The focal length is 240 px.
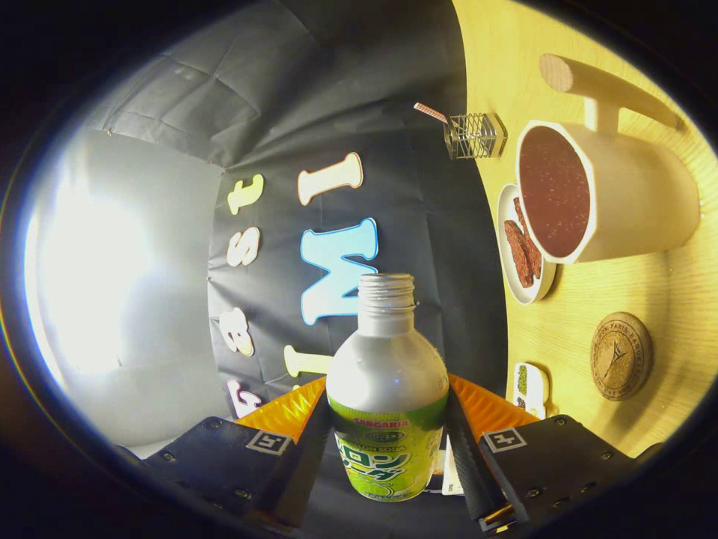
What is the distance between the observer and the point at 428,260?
645 mm

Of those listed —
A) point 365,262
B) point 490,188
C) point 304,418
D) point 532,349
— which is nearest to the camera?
point 304,418

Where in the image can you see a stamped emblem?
(621,355)

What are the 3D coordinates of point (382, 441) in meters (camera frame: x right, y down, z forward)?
(0.008, 0.095, 0.090)

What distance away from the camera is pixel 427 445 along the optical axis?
0.095 m

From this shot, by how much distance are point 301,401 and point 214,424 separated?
0.050m

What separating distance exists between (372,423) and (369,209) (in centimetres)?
72.8

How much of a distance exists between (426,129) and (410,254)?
53.4 centimetres

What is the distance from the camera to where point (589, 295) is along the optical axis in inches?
6.39

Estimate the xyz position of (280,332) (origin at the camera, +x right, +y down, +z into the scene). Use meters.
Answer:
(-0.292, 0.260, 0.842)

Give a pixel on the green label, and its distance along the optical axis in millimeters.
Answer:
(387,454), 90 millimeters

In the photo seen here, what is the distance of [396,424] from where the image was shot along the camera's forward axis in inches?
3.51

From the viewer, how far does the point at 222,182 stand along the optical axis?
3.985ft

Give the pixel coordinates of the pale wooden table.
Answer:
(696,299)

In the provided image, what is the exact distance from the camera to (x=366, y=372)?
0.100 m

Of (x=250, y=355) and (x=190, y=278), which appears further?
(x=190, y=278)

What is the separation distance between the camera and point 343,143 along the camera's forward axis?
0.860 metres

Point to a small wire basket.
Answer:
(475, 136)

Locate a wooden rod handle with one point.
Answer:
(558, 73)

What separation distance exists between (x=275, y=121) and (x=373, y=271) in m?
0.924

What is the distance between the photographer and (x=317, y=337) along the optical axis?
76.6cm

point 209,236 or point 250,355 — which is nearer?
point 250,355
